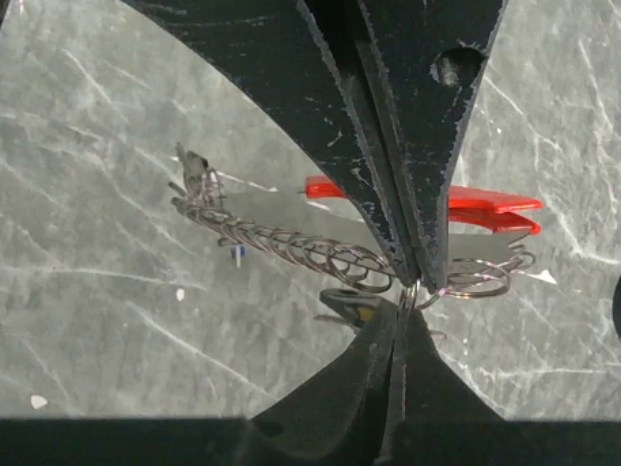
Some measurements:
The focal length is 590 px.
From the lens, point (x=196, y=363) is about 42.4 centimeters away.
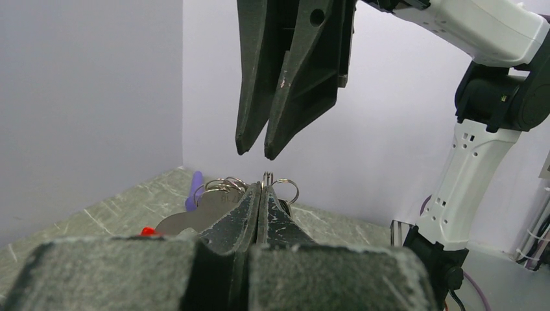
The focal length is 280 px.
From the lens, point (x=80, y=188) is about 65.3 centimeters away.
